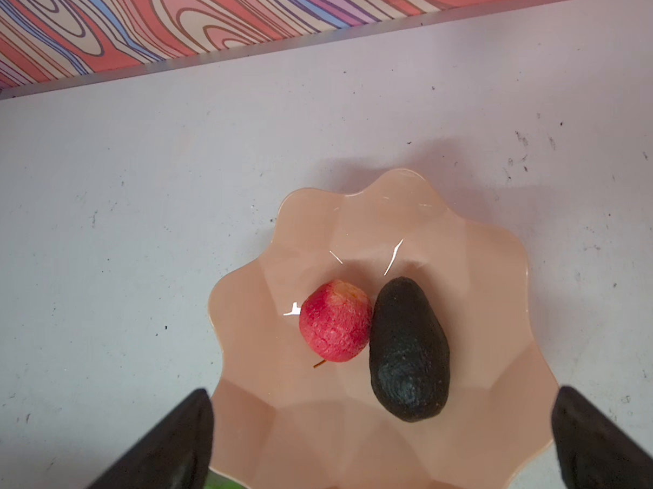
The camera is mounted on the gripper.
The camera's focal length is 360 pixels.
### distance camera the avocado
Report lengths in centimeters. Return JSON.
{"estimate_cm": 24.0}

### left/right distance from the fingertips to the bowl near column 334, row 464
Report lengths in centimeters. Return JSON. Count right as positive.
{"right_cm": -3.0}

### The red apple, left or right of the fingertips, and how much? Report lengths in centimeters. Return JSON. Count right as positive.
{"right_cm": -3.0}

